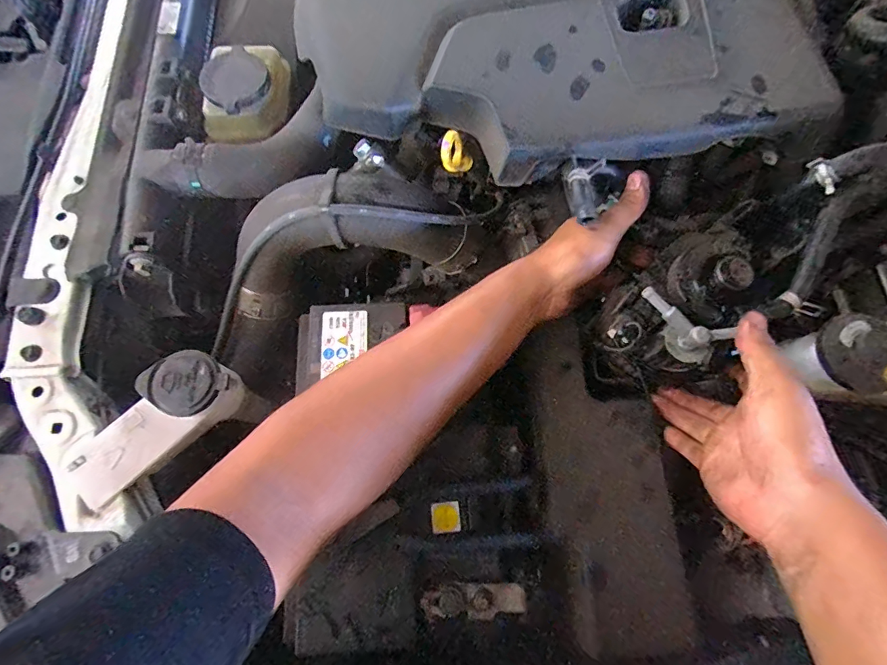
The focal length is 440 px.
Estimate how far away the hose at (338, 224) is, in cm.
43.0
